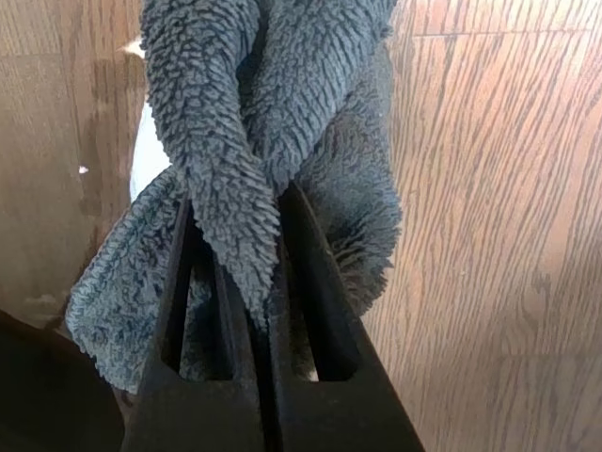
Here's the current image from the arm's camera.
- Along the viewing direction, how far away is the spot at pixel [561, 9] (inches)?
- 18.4 in
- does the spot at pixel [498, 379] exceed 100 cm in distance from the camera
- Nope
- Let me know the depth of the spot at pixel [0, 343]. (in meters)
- 0.498 m
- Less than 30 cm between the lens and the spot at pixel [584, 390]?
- Nope
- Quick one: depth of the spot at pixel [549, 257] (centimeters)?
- 58.8 cm
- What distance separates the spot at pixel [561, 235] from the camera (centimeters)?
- 57.7 cm
